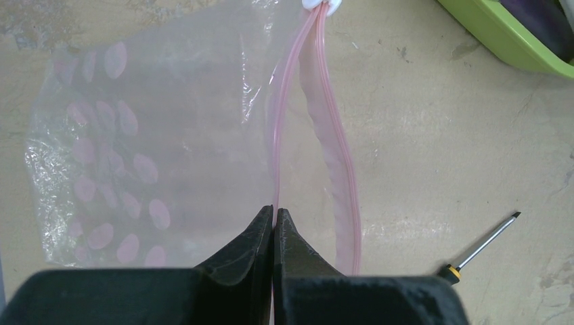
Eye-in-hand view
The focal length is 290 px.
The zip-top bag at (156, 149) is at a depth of 13.3 inches.
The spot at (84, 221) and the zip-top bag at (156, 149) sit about 4.9 inches from each other.
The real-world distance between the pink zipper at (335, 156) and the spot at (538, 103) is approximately 9.1 inches.
